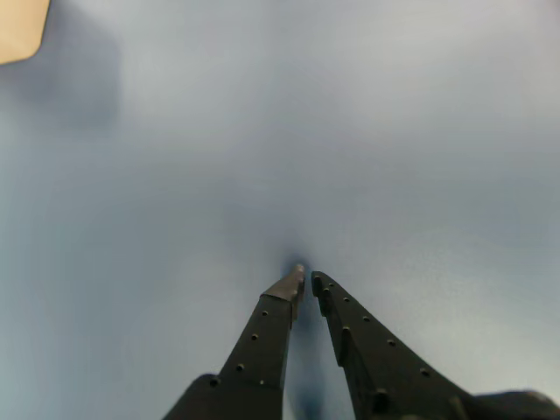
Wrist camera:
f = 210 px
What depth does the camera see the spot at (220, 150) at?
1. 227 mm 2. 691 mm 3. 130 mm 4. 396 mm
3. 130 mm
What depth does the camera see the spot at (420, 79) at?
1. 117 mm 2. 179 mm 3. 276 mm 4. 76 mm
1. 117 mm
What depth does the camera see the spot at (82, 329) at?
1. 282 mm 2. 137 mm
2. 137 mm
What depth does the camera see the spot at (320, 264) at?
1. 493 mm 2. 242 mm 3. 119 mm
3. 119 mm
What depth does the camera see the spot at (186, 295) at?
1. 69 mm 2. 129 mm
2. 129 mm
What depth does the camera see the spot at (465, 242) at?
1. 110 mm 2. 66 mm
1. 110 mm
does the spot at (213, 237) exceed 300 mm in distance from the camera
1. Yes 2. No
2. No
